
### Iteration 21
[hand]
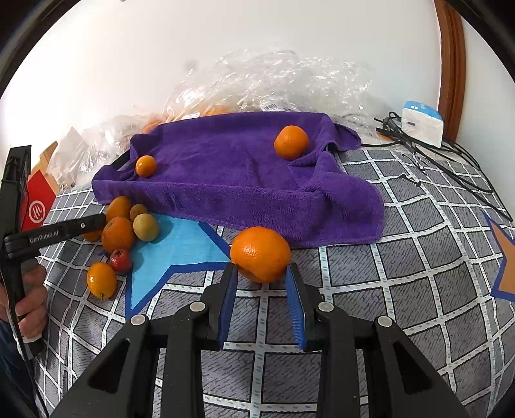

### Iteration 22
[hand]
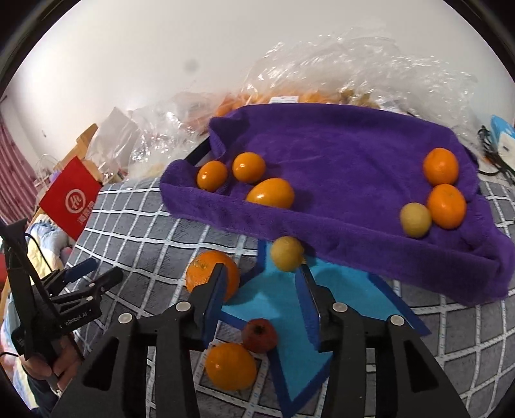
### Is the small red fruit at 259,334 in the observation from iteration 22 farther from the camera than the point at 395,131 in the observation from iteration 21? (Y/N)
N

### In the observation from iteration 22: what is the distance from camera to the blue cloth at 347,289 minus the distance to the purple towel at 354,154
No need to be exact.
-8 cm

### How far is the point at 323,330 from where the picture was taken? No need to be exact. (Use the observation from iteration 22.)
7 cm

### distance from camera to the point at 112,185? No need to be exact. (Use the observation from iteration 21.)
20 cm

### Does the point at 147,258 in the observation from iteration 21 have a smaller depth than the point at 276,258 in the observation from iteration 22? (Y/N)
N

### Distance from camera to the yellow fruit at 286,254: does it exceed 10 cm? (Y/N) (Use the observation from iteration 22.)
Y

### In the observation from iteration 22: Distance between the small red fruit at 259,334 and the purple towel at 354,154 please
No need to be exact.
20 cm

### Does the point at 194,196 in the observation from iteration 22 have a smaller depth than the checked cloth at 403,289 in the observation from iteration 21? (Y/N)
N

